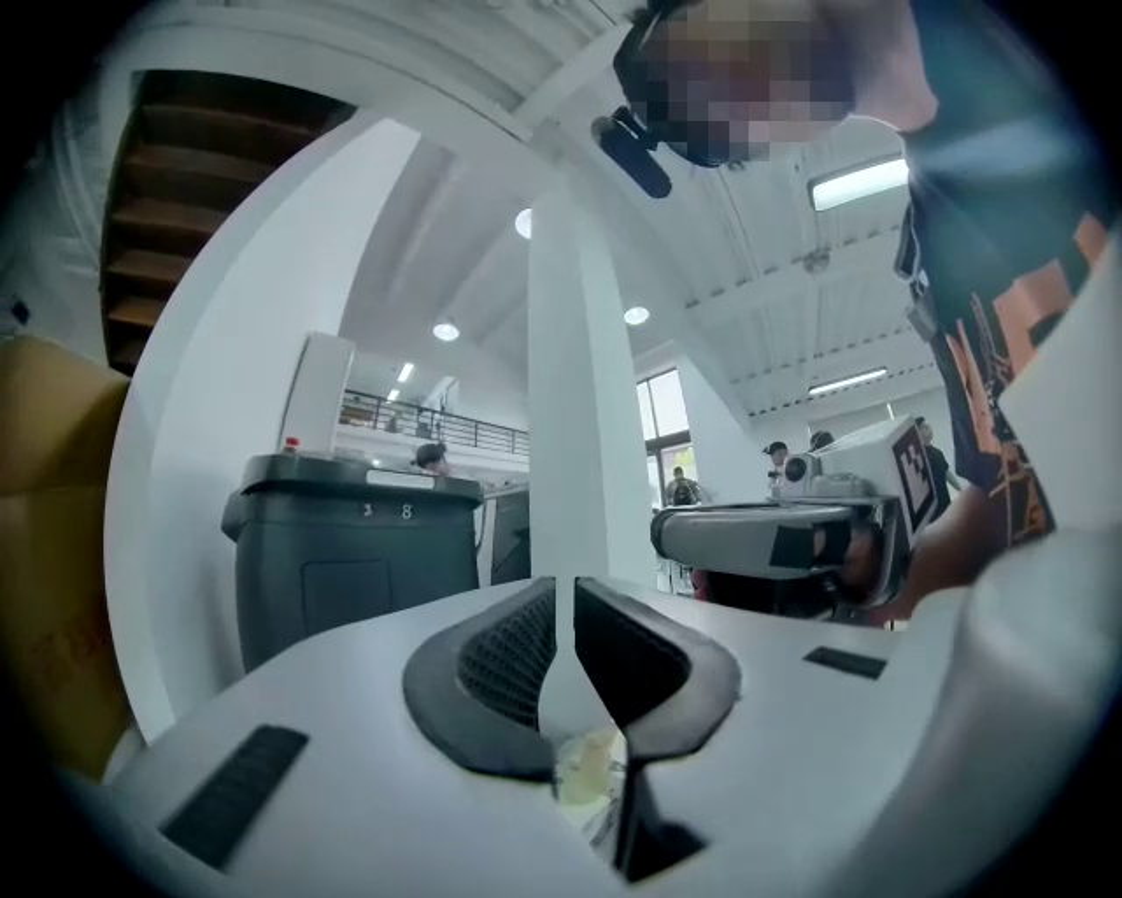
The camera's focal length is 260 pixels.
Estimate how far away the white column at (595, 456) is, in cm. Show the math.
Physical size ~ 30.1 cm
Edge pixels: (531, 461), (644, 454)
Apparent size = sqrt((644 - 531)**2 + (461 - 454)**2) = 113 px
Distance = focal length * physical size / apparent size = 260 * 30.1 / 113 = 69.3 cm
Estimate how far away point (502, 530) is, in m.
0.948
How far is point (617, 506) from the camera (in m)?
0.542
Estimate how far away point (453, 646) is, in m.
0.053
